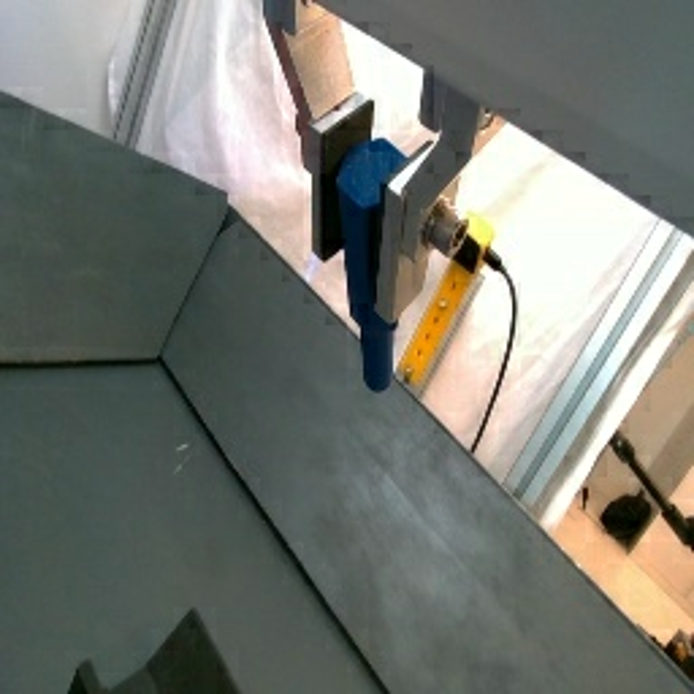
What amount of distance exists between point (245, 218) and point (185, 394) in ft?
0.89

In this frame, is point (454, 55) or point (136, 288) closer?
point (454, 55)

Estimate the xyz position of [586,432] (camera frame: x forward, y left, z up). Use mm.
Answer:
(468, -276, -69)

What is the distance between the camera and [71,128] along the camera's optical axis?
1.519ft

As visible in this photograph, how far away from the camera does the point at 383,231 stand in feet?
0.39

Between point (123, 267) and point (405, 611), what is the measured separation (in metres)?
0.43

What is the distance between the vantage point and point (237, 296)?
0.59 metres

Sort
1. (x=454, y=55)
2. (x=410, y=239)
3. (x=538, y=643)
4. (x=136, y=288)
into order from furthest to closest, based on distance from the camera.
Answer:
(x=136, y=288), (x=538, y=643), (x=410, y=239), (x=454, y=55)

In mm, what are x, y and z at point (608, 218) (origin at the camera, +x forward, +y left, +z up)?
(500, -321, 118)

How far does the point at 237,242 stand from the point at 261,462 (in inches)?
10.72

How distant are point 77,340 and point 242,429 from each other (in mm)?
195

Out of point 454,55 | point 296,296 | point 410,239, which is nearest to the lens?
point 454,55

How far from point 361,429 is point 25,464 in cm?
32.5

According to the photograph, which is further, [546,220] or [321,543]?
[546,220]

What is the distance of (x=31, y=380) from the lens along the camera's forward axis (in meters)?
0.42

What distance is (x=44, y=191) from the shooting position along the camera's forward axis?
0.44m

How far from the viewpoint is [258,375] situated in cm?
53.7

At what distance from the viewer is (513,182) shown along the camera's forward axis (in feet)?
1.80

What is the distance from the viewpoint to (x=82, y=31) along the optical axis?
83.8 cm

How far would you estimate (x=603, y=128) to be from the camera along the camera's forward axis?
2.36 inches

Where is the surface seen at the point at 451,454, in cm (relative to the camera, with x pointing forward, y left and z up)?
(48.5, -12.9, -8.9)

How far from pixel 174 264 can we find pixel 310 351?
20.8 centimetres
